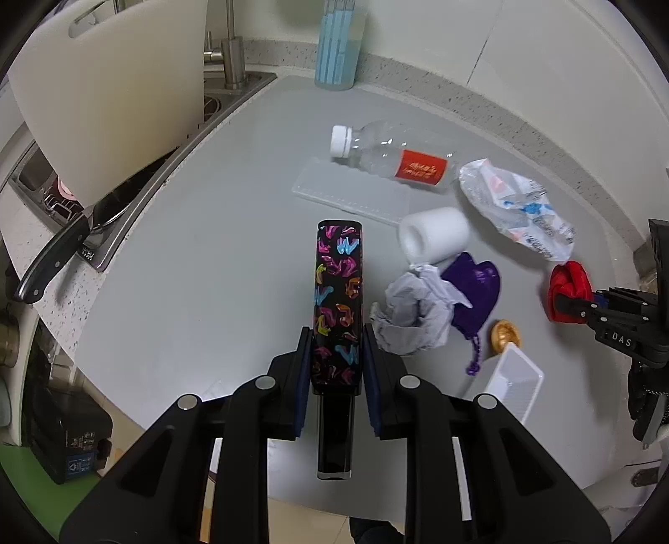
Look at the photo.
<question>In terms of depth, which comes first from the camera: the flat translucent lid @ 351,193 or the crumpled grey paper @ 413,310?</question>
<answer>the crumpled grey paper</answer>
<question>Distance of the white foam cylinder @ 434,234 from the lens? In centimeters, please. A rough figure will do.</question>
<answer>18cm</answer>
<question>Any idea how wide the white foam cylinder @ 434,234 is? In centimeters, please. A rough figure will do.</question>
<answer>4cm</answer>
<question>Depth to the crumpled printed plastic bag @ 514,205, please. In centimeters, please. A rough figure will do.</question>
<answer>20cm</answer>
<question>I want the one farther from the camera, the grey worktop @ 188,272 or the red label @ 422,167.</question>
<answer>the red label</answer>
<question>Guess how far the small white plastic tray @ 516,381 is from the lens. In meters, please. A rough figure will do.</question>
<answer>0.17m</answer>
